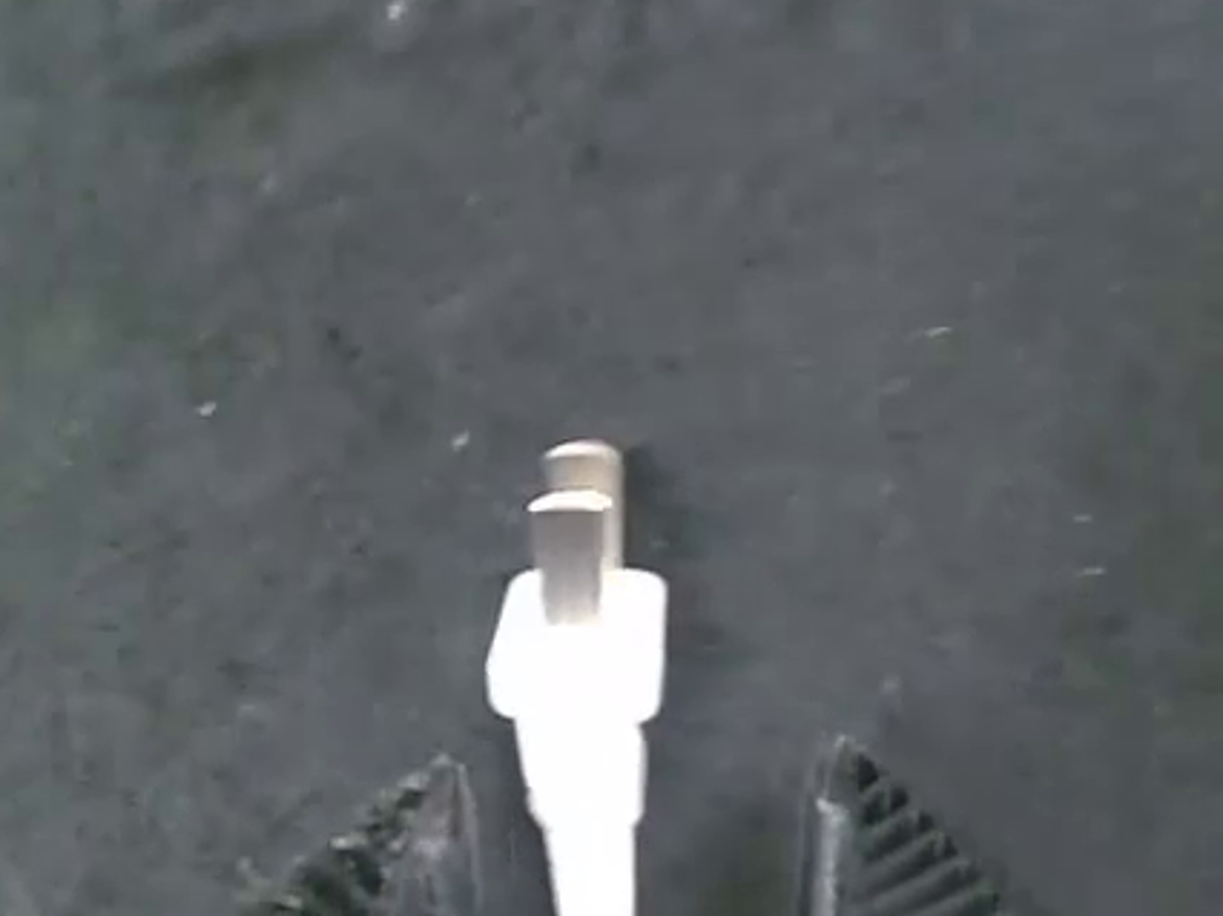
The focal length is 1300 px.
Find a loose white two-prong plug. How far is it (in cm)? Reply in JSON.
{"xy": [572, 679], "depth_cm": 11.8}
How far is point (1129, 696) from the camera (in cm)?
14.5
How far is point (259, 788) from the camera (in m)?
0.133
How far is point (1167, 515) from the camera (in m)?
0.140
